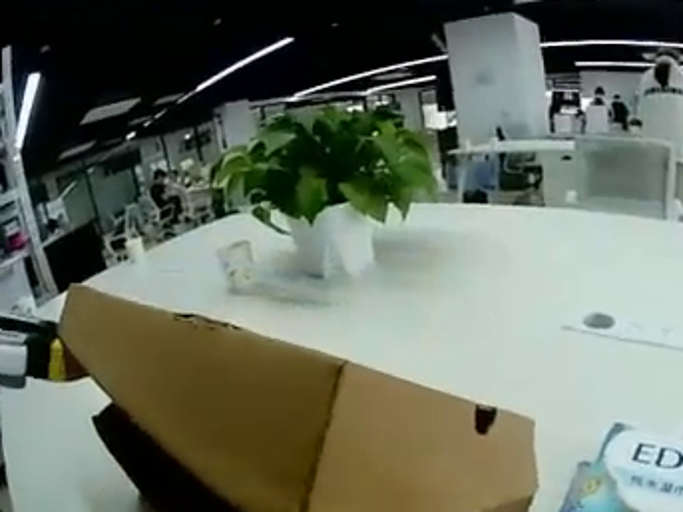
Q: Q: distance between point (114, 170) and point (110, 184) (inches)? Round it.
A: 9 in
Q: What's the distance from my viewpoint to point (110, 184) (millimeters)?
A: 6141 mm
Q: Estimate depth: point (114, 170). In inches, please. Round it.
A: 244 in
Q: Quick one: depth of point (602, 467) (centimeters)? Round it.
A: 17 cm
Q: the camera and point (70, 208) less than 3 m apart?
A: no
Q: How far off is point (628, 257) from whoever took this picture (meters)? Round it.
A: 0.60 m
